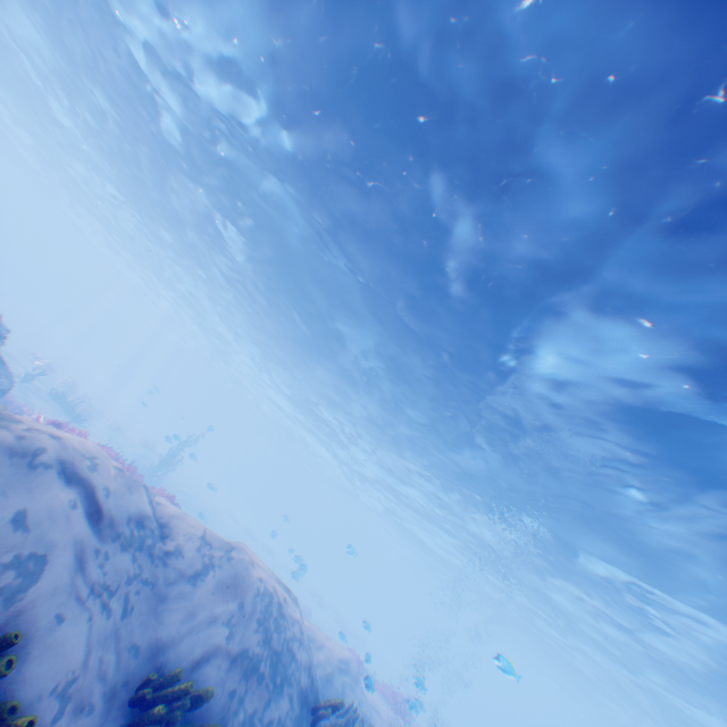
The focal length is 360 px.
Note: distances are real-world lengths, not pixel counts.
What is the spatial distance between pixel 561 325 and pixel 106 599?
11232mm

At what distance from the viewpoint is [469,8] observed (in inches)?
269

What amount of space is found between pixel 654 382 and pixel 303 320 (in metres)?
17.2

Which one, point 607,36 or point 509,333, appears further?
point 509,333

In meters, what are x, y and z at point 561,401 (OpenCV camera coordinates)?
(6.71, 1.29, 12.30)

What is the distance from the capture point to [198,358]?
216ft

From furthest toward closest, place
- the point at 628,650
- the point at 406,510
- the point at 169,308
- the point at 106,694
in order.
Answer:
the point at 169,308 → the point at 406,510 → the point at 628,650 → the point at 106,694

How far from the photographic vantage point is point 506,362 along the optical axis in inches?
505

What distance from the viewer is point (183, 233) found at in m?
25.7

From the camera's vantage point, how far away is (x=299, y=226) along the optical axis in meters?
15.5

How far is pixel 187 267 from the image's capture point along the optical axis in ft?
101

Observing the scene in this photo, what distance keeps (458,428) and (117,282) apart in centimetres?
7302

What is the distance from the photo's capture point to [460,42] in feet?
23.9

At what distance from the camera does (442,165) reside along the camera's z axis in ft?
30.6

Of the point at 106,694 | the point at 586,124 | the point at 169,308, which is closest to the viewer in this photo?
the point at 106,694

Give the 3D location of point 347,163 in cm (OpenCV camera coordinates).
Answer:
(-52, -628, 1138)

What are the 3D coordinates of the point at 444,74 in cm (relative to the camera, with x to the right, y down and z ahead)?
(176, -626, 788)

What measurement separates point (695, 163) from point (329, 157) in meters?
9.27

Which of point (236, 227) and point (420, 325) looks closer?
point (420, 325)

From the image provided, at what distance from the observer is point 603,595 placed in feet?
67.8

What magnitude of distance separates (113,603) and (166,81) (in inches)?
721

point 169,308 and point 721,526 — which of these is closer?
point 721,526

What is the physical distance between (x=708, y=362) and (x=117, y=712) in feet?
40.0
